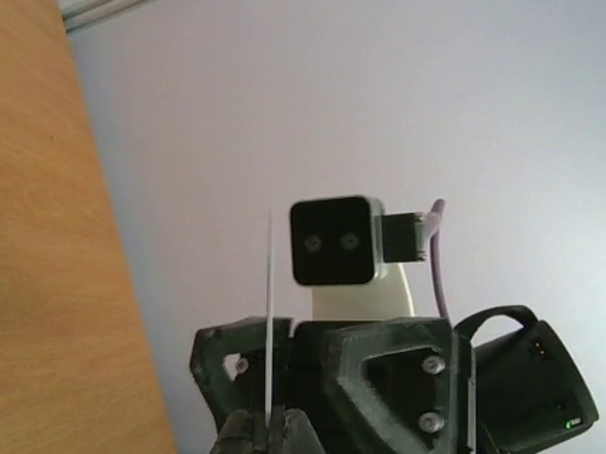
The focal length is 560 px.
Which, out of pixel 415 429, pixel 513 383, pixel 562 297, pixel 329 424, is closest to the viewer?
pixel 415 429

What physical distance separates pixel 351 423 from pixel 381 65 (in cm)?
71.4

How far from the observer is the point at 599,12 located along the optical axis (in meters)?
0.782

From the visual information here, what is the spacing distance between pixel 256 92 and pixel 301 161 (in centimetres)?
12.6

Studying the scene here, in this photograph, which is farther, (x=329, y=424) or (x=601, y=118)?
(x=601, y=118)

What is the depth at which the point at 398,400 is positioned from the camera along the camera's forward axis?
203mm

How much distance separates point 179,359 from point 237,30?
0.497 meters

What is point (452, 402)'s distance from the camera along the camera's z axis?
0.667 feet

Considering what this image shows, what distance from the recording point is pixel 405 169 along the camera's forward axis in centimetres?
78.6

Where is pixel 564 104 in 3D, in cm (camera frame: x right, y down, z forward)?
(34.8, -16.4, 77.2)

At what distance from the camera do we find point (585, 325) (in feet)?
2.402

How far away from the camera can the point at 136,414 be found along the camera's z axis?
646mm

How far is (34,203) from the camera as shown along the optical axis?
57.2 cm

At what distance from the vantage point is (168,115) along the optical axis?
83.5cm

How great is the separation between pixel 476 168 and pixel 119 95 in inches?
21.17

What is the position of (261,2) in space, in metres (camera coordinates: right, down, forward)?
(-0.063, -0.340, 0.846)

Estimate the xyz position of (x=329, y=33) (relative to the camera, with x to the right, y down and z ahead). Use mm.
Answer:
(38, -283, 827)

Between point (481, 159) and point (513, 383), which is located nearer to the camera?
point (513, 383)

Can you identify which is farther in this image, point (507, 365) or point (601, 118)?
point (601, 118)

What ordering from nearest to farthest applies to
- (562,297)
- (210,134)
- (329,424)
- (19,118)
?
(329,424) → (19,118) → (562,297) → (210,134)

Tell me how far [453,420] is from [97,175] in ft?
2.222

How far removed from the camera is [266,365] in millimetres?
225

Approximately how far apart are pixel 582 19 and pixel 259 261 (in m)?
0.551
